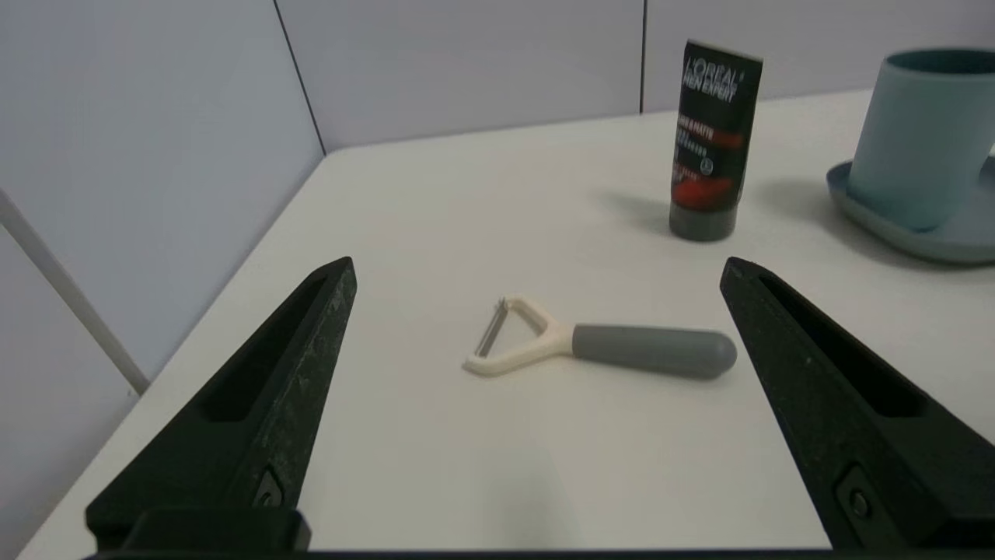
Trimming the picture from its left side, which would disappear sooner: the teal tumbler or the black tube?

the black tube

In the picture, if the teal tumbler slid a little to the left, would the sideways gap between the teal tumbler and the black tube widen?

no

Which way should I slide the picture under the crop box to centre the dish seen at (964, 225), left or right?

left

